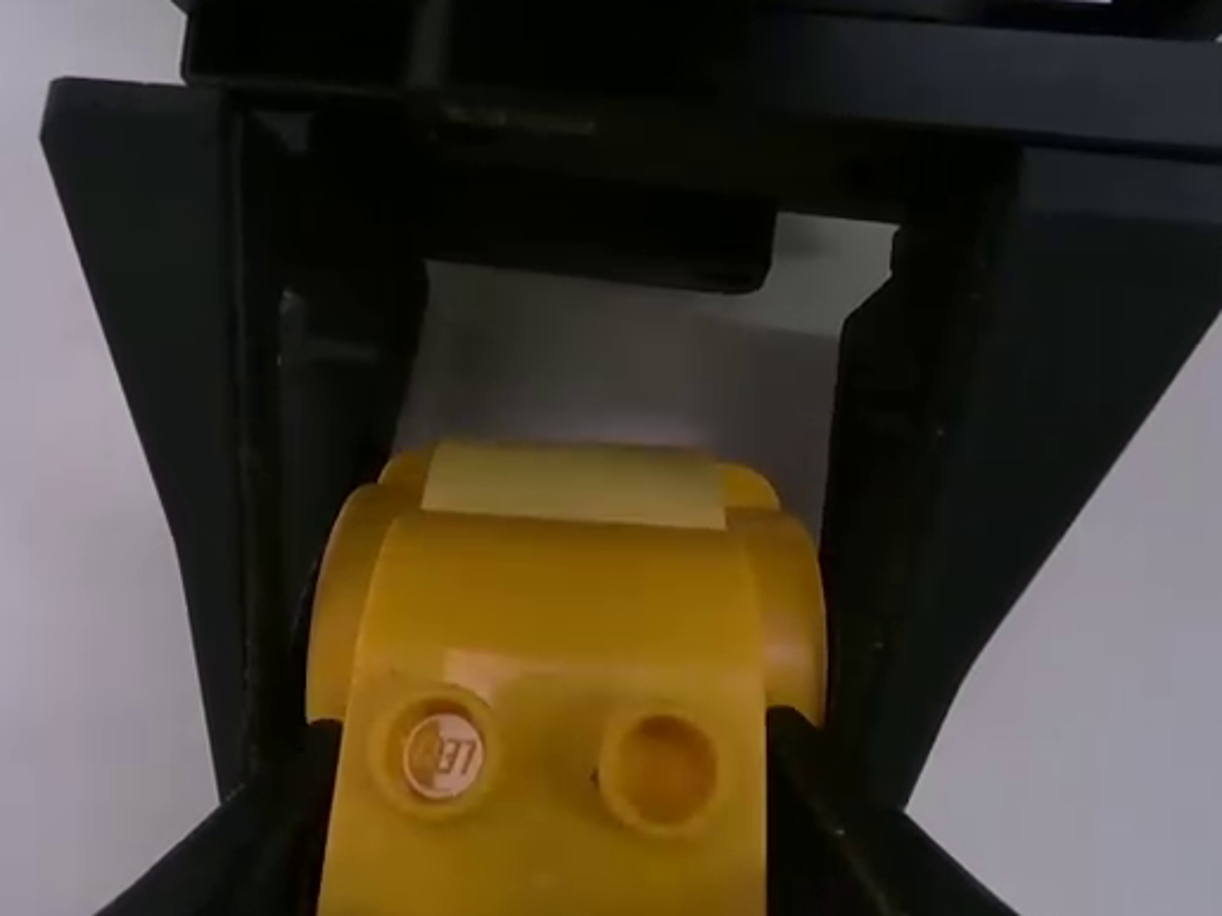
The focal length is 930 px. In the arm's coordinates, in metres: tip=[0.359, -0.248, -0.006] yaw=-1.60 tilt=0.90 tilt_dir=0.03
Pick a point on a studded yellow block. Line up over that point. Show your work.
Studded yellow block: pixel (554, 682)
Going straight down, the gripper lands at: (554, 767)
Gap right in the image ≈ 0.002 m
Gap up in the image ≈ 0.004 m
Image right, in the arm's axes = (cos(yaw), sin(yaw)) = (cos(-1.60), sin(-1.60)) = (-0.029, -1.000)
Image up, in the arm's axes = (-sin(yaw), cos(yaw)) = (1.000, -0.029)
Move = gap right × image right + gap up × image up = 0.002 × (-0.029, -1.000) + 0.004 × (1.000, -0.029) = (0.004, -0.002) m
Target = tip + move = (0.359, -0.248) + (0.004, -0.002) = (0.363, -0.250) m
Distance to move = √(0.004² + (-0.002)²) = 0.004 m
Already lined up (within 0.02 m)? 0.004 < 0.02, so yes
